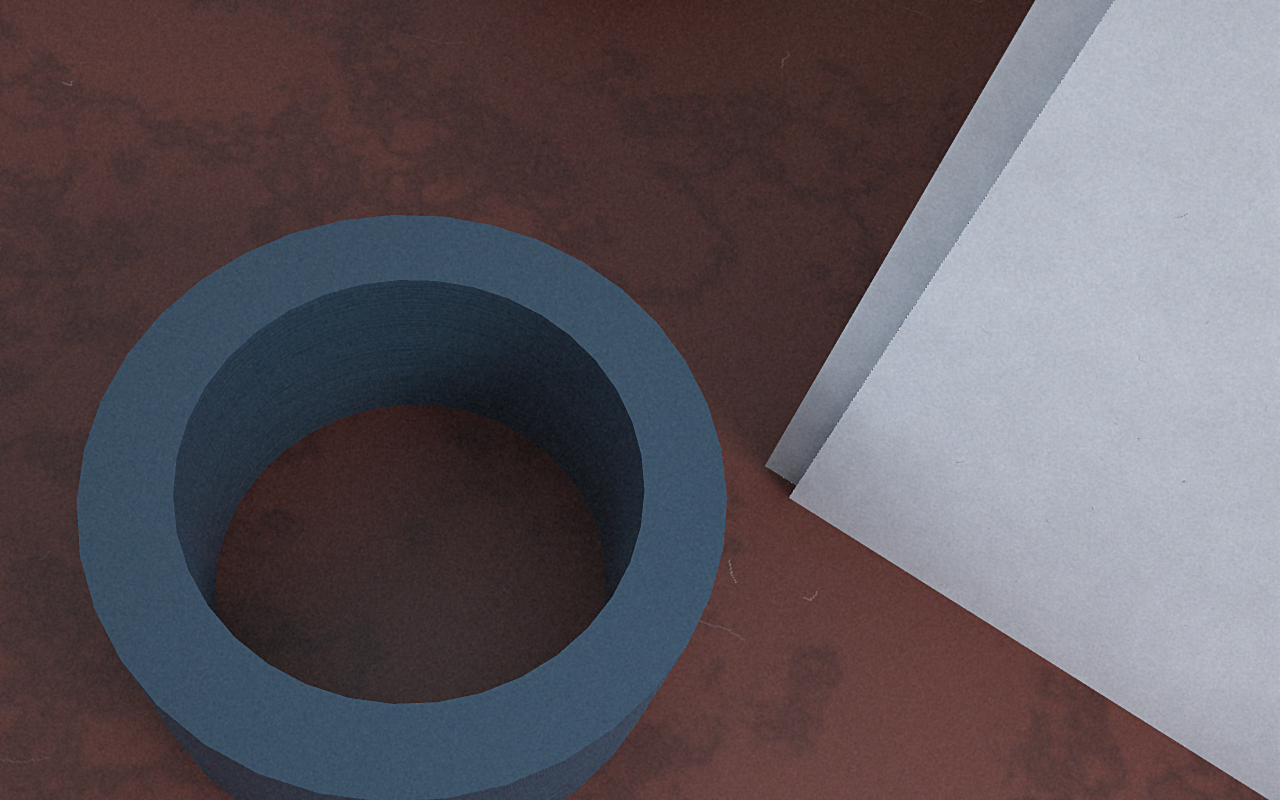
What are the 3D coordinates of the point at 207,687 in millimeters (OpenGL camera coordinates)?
(-64, -42, -185)

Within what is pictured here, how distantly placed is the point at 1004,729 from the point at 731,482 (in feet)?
0.244

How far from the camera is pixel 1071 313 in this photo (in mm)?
184

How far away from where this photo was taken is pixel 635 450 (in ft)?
0.715

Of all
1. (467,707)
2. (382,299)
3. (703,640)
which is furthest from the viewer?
(703,640)

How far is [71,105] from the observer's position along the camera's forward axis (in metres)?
0.287

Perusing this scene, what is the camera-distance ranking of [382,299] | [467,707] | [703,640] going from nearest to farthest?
[467,707] < [382,299] < [703,640]

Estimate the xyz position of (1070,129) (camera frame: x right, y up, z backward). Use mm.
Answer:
(55, 35, -161)

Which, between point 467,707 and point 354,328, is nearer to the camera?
point 467,707

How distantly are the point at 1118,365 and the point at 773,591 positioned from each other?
9.5cm

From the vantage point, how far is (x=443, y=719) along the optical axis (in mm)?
188

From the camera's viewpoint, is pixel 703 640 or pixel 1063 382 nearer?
pixel 1063 382

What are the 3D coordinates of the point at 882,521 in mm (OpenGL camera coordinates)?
(49, -25, -256)

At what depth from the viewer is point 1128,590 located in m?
0.227

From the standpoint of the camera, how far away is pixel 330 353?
23.7cm

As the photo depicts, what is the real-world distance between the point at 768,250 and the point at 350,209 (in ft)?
0.321

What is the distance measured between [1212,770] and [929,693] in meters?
0.060

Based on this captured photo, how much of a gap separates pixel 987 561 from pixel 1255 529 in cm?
5.7

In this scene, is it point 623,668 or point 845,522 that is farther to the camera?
point 845,522

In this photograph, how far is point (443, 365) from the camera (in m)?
0.251

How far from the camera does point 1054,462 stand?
21.2cm

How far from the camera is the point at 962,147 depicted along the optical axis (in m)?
0.177
